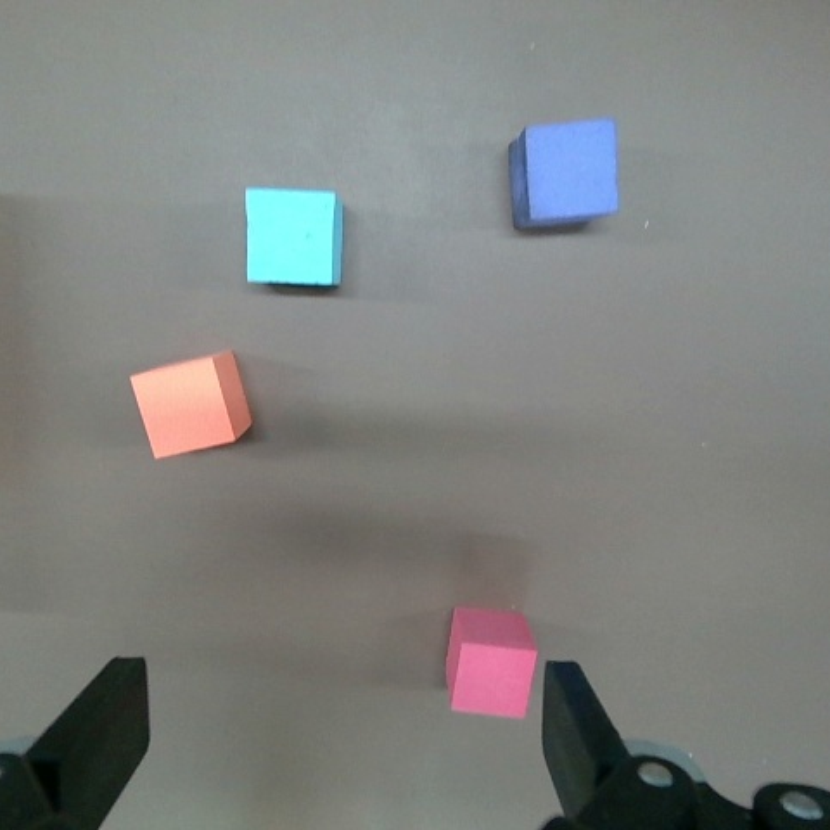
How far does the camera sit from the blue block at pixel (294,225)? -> It's roughly 0.438 m from the lens.
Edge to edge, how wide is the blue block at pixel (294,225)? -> It's about 0.061 m across.
